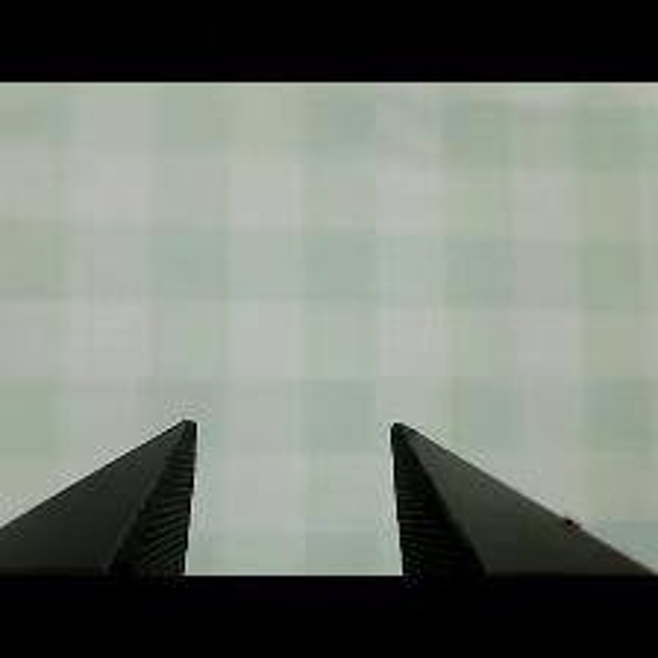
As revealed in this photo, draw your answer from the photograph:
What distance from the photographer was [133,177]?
0.354m

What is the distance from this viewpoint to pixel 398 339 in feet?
1.210

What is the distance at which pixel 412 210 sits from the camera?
1.239ft

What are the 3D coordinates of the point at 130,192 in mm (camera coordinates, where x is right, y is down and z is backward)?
(-88, -74, -353)

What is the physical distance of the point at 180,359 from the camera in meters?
0.349

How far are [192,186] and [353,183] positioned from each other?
85mm

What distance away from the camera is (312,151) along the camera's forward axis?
37.2 centimetres

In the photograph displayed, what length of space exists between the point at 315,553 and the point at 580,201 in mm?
241

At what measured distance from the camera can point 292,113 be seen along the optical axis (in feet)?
1.221

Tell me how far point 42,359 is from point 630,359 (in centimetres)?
31.0

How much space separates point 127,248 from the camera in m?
0.350

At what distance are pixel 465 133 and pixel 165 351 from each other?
201 millimetres

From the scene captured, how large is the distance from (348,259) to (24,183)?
0.165 meters

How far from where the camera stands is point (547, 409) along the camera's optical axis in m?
0.379

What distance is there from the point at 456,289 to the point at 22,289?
0.220m

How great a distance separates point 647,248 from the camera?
39.9 cm

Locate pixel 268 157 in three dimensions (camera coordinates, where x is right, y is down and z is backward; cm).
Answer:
(-2.0, -9.5, -36.7)

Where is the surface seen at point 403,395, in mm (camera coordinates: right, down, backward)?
(50, 28, -367)
